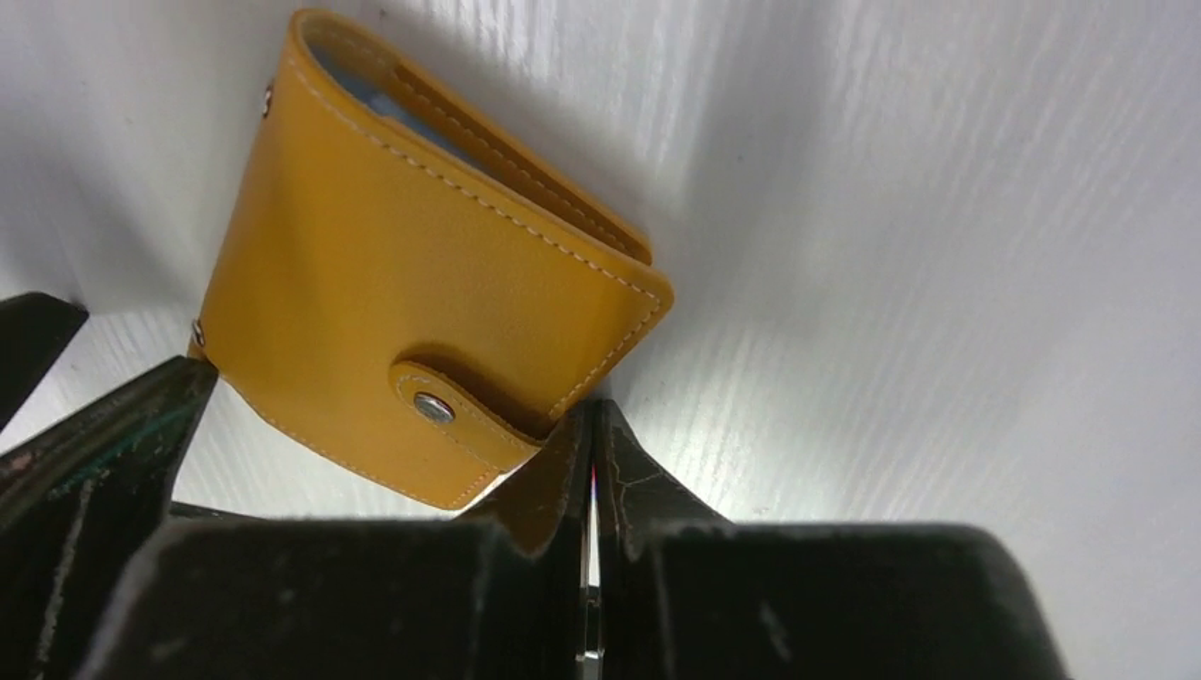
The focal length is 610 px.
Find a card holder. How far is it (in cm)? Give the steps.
Position in the image: (435, 293)
Edges: (245, 170), (565, 411)
Apparent span = sqrt((565 - 245)**2 + (411 - 170)**2) = 401 px
Real span ~ 7.4 cm
Depth = focal length * real span / apparent span = 610 * 7.4 / 401 = 11.3 cm
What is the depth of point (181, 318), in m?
0.155
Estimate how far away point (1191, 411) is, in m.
0.124
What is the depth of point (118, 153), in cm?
12.9
